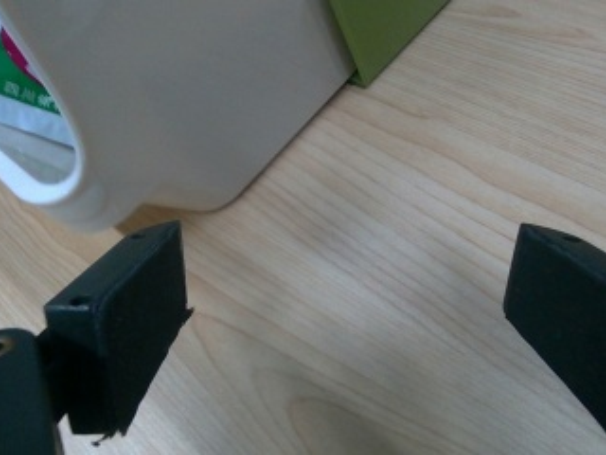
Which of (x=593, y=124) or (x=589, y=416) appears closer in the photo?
(x=589, y=416)

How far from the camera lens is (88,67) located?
0.091 m

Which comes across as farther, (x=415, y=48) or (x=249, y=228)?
(x=415, y=48)

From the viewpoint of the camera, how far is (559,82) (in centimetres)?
19.0

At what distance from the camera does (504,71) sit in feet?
0.646

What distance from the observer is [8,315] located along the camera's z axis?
15.3 cm

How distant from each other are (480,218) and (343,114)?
0.255 feet

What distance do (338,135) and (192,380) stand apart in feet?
0.382

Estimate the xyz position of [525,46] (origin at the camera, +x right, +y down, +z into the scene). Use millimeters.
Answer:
(112, -91, 205)

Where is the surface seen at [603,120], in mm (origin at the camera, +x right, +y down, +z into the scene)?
(129, -46, 175)

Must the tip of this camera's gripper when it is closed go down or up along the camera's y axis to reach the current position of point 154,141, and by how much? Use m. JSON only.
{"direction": "up", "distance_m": 0.031}

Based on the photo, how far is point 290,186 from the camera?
0.172m

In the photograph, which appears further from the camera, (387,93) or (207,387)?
(387,93)

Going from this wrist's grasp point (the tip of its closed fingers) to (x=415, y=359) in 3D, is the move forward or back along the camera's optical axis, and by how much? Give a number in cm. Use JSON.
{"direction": "forward", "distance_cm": 1.8}

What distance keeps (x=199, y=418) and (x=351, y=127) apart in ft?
0.431

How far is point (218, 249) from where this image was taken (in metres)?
0.159

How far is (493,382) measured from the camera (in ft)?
0.410

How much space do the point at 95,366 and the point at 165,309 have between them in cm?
2.1

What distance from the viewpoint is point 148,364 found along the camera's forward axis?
7.6cm

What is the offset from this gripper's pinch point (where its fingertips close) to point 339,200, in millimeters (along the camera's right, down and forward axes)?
(6, -17, 54)

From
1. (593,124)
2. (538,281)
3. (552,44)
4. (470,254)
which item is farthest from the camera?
(552,44)

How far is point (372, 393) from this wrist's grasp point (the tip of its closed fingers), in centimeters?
4.8

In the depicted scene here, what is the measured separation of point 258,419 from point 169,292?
0.206ft

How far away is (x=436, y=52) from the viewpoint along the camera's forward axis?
0.209 meters

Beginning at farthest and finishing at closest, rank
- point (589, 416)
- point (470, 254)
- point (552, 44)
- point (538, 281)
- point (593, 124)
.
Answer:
point (552, 44) > point (593, 124) > point (470, 254) > point (589, 416) > point (538, 281)

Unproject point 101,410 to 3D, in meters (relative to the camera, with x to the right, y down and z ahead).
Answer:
(-0.032, 0.029, 0.065)
